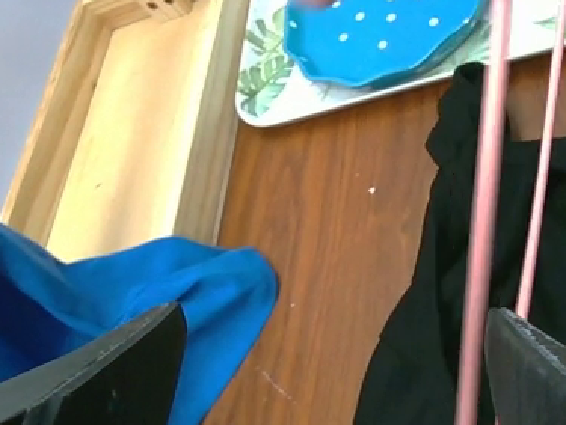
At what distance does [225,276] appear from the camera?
0.433 meters

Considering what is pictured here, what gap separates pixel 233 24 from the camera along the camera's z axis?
0.575 meters

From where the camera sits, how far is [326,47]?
20.12 inches

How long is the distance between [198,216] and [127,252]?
0.062 m

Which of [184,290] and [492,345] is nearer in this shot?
[492,345]

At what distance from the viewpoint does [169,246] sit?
456mm

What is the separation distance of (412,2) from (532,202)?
0.231m

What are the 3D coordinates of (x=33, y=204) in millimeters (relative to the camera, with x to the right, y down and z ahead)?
(-248, -8, 630)

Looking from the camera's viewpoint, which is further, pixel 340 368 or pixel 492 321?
pixel 340 368

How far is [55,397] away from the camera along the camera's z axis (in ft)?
0.304

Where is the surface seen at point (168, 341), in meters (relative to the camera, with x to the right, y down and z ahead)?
(-0.025, 0.029, 0.136)

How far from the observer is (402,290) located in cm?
39.4

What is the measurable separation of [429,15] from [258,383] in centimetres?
31.3

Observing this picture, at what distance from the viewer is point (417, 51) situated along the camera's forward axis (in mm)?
452

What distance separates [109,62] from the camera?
721 mm

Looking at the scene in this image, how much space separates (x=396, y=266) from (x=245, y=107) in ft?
0.720

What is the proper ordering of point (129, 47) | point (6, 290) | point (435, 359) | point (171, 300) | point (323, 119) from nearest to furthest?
point (435, 359)
point (6, 290)
point (171, 300)
point (323, 119)
point (129, 47)

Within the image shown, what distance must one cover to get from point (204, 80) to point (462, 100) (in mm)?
242

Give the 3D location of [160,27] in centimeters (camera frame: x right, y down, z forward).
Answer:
(-13.6, -20.9, 69.4)

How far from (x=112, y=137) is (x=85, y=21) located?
6.54 inches

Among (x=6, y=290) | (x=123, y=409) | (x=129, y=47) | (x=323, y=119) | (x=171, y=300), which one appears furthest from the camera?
(x=129, y=47)

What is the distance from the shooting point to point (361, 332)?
0.398 meters

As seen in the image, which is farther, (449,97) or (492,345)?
(449,97)
